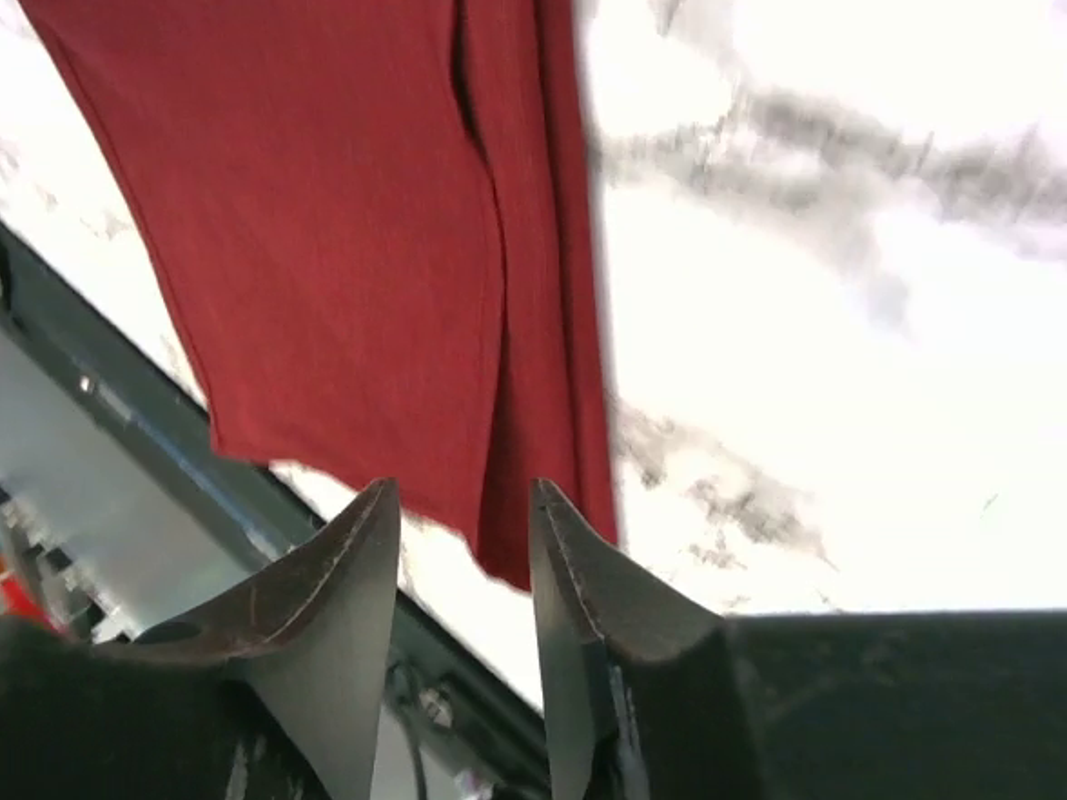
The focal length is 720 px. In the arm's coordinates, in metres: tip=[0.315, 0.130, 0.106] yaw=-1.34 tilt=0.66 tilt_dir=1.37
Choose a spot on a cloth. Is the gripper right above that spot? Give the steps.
Cloth: at (343, 142)
Going straight down, the gripper lands at: (650, 316)
Offset right in the picture ≈ -0.114 m
Offset up in the picture ≈ 0.036 m
Picture right, in the arm's axes = (cos(yaw), sin(yaw)) = (cos(-1.34), sin(-1.34)) = (0.229, -0.973)
Picture up, in the arm's axes = (-sin(yaw), cos(yaw)) = (0.973, 0.229)
Move = offset right × picture right + offset up × picture up = -0.114 × (0.229, -0.973) + 0.036 × (0.973, 0.229) = (0.009, 0.119) m
Goal = tip + move = (0.315, 0.130) + (0.009, 0.119) = (0.324, 0.249) m
Length of the move = √(0.009² + 0.119²) = 0.119 m
Lined up (within 0.02 m)? 0.119 ≥ 0.02, so no
